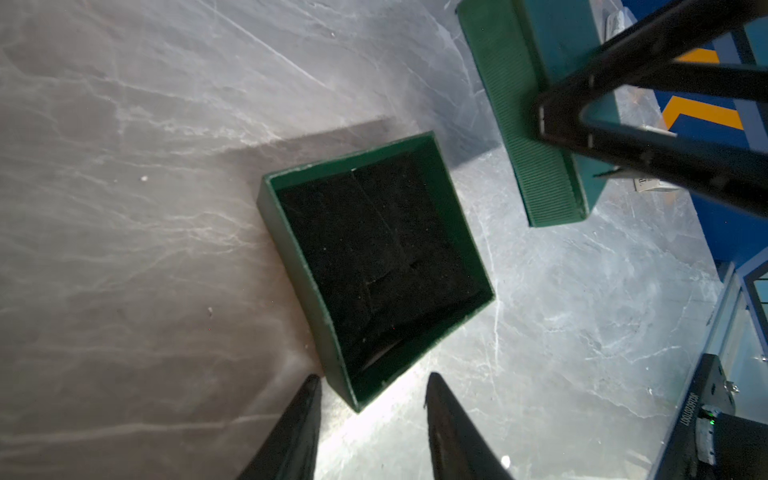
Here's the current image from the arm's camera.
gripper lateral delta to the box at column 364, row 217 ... 0.006 m to the left
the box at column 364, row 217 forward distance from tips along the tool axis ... 0.055 m
